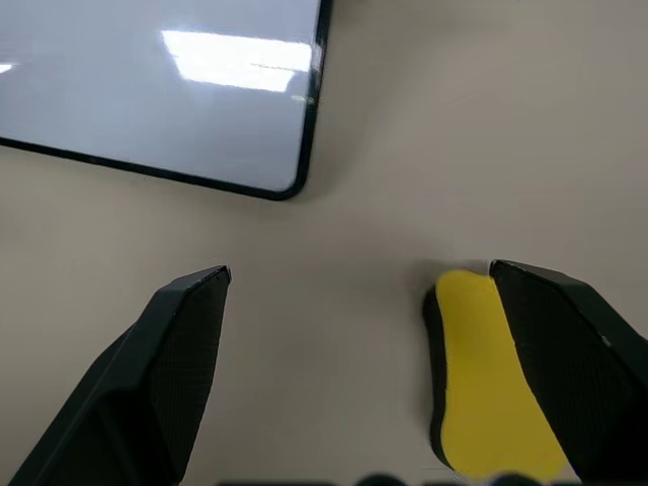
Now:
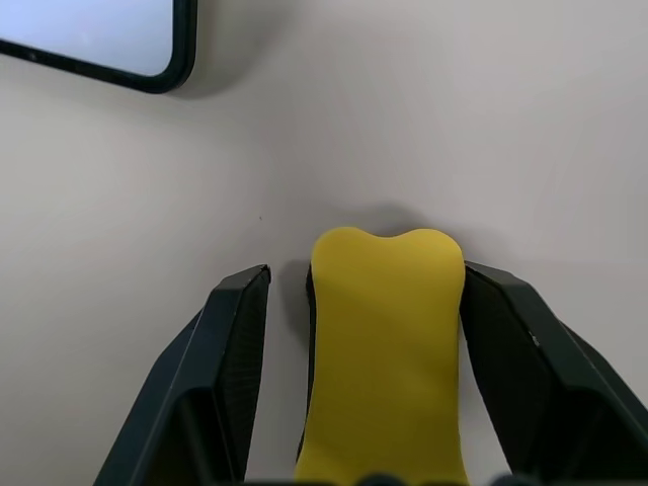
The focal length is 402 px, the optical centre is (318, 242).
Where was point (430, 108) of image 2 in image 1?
[461, 199]
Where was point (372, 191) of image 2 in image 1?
[427, 256]
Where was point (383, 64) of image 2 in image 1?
[427, 173]
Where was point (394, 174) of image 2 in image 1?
[441, 243]
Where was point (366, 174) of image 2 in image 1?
[421, 244]
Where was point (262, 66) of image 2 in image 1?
[348, 178]
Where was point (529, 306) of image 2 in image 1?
on the gripper
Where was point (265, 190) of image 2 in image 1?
[353, 259]
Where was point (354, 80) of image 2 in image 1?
[409, 184]
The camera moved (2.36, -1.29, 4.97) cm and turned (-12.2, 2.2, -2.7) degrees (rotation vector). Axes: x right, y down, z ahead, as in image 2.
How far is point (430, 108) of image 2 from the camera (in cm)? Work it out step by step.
Same point in image 1: (461, 199)
Lens distortion: small
Corrected for the turn = (461, 199) rotated by (12.2, -2.2, 2.7) degrees = (454, 117)
Disparity in x = 454 - 430 = 24 px
Pixels from centre = 454 - 318 = 136 px
Depth = (focal length * move right - pixels from centre * move ahead) / disparity = (402 * 2.36 - 136 * 4.97) / 24 = (948.72 - 675.92) / 24 = 272.8 / 24 = 11.4 cm
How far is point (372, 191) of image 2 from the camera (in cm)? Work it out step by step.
Same point in image 1: (427, 256)
Lens distortion: small
Corrected for the turn = (427, 256) rotated by (12.2, -2.2, 2.7) degrees = (413, 175)
Disparity in x = 413 - 372 = 41 px
Pixels from centre = 413 - 318 = 95 px
Depth = (focal length * move right - pixels from centre * move ahead) / disparity = (402 * 2.36 - 95 * 4.97) / 41 = (948.72 - 472.15) / 41 = 476.57 / 41 = 11.6 cm
